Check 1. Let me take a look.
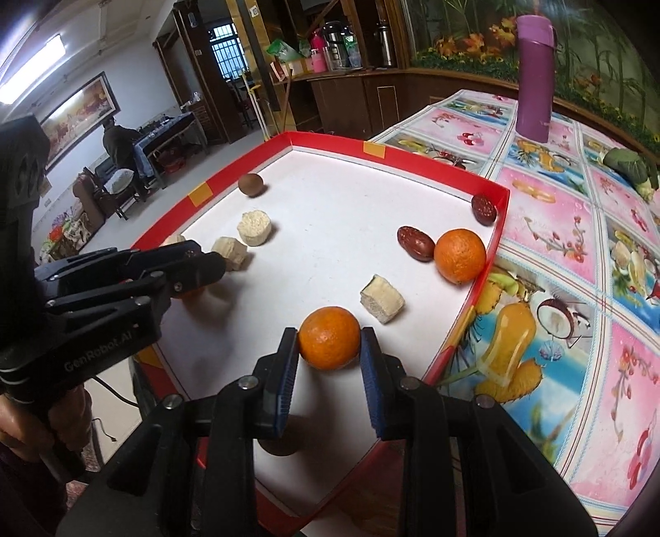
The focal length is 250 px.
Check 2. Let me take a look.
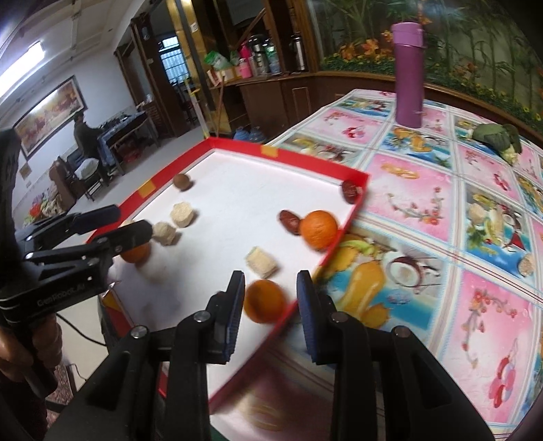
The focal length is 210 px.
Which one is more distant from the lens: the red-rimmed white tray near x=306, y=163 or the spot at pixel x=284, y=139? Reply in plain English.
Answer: Of the red-rimmed white tray near x=306, y=163 and the spot at pixel x=284, y=139, the more remote from the camera is the spot at pixel x=284, y=139.
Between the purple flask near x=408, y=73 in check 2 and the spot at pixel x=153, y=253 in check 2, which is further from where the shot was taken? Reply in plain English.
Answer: Looking at the spot at pixel x=153, y=253 in check 2 and the purple flask near x=408, y=73 in check 2, the one further back is the purple flask near x=408, y=73 in check 2.
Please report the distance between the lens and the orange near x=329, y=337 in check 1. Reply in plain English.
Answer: The distance from the camera to the orange near x=329, y=337 in check 1 is 4.2 in.
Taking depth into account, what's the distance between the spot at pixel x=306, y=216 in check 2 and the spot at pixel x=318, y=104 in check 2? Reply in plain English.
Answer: A string stretched from the spot at pixel x=306, y=216 in check 2 to the spot at pixel x=318, y=104 in check 2 would measure 56.8 in.
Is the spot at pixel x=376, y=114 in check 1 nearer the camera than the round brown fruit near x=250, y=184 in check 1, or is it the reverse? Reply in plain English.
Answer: Checking the spot at pixel x=376, y=114 in check 1 against the round brown fruit near x=250, y=184 in check 1, the one with less depth is the round brown fruit near x=250, y=184 in check 1.
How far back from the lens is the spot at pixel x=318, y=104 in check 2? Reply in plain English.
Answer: Along the camera's viewing axis, the spot at pixel x=318, y=104 in check 2 is 52.0 in out.
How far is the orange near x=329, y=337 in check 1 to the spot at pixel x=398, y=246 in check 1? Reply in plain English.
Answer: The distance separating the orange near x=329, y=337 in check 1 and the spot at pixel x=398, y=246 in check 1 is roughly 3.6 in.
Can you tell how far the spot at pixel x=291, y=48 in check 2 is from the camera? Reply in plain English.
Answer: The distance from the camera to the spot at pixel x=291, y=48 in check 2 is 45.7 in.
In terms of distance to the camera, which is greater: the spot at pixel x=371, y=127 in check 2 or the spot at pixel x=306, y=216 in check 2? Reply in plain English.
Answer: As for the spot at pixel x=371, y=127 in check 2 and the spot at pixel x=306, y=216 in check 2, the farther away is the spot at pixel x=371, y=127 in check 2.
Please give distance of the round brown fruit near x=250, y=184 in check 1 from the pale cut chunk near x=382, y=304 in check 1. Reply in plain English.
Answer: The 3D distance between the round brown fruit near x=250, y=184 in check 1 and the pale cut chunk near x=382, y=304 in check 1 comes to 7.0 in.
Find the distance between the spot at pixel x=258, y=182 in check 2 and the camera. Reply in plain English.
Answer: Seen from the camera, the spot at pixel x=258, y=182 in check 2 lies at a depth of 10.2 in.
